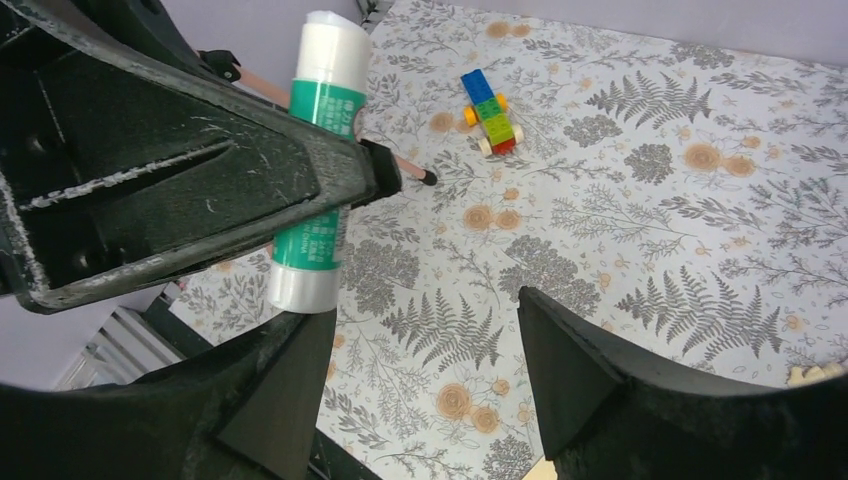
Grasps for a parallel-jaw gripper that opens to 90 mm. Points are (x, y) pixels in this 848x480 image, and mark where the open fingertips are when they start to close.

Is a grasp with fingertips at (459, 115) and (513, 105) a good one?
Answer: Yes

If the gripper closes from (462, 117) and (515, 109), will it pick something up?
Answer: Yes

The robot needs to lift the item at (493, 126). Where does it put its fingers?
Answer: [[471, 121], [507, 110]]

